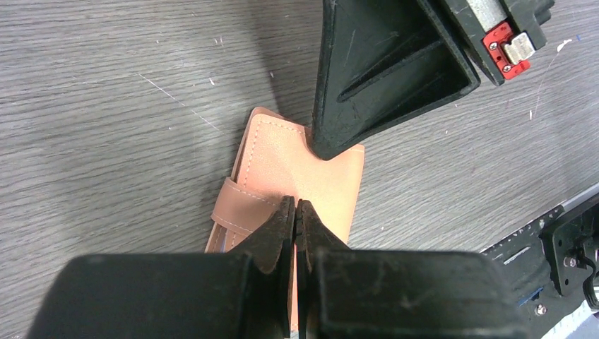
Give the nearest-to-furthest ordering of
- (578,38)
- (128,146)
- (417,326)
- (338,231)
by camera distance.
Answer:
(417,326) < (128,146) < (338,231) < (578,38)

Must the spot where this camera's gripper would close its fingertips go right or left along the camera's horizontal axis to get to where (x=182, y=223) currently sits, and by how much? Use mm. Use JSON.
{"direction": "left", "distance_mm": 58}

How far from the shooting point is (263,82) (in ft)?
0.57

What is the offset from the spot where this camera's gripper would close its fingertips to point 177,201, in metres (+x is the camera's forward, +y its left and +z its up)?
(0.007, 0.060, 0.002)

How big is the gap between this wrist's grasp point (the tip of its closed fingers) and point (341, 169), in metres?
0.04

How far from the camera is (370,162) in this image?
205mm

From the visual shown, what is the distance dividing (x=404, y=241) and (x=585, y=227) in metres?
0.23

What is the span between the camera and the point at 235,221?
141 mm

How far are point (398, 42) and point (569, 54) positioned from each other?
0.30m

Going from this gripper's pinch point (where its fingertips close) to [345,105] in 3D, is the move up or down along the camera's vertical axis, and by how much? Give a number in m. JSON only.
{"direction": "up", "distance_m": 0.048}

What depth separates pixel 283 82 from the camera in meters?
0.18

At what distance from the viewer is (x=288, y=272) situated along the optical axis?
3.35 inches

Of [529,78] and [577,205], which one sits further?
[577,205]

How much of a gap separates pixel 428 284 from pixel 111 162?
15.3 cm

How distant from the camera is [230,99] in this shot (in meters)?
0.17

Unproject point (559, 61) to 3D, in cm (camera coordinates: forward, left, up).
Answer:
(29.7, -25.5, 10.9)

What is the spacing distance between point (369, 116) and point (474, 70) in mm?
46

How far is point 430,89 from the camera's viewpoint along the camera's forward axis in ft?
0.42

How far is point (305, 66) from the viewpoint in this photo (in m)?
0.18

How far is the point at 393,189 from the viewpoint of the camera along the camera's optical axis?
0.702ft

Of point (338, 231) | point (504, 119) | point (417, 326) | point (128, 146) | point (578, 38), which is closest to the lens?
point (417, 326)

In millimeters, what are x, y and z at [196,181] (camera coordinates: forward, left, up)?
(160, 54, -5)

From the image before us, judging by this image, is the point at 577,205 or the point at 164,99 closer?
the point at 164,99

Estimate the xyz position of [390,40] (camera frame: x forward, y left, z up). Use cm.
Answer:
(12.0, -3.6, 5.2)

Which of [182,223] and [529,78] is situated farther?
[529,78]

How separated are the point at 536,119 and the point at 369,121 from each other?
0.771 ft

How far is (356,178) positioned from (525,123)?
0.21m
